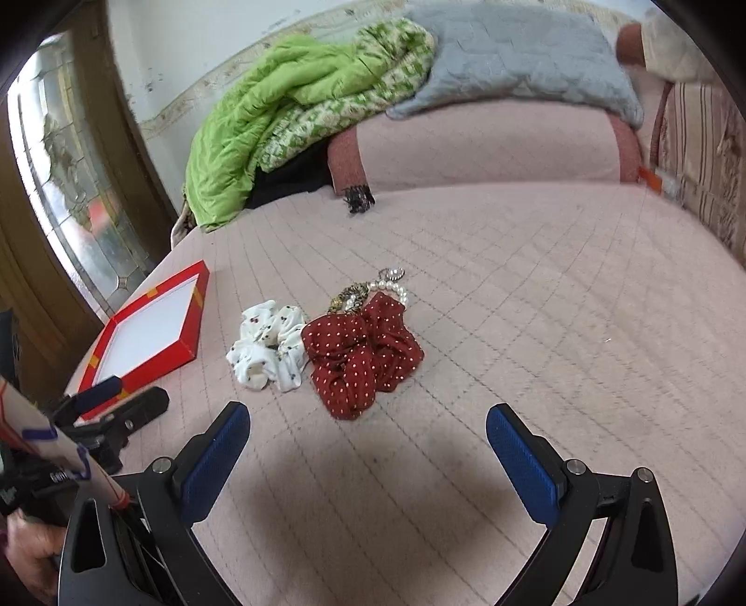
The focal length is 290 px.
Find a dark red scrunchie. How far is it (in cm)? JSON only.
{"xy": [361, 354], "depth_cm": 20.4}
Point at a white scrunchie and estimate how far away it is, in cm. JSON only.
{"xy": [268, 327], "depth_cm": 24.6}
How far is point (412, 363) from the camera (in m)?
0.205
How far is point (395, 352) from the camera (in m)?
0.214
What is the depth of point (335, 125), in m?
0.556
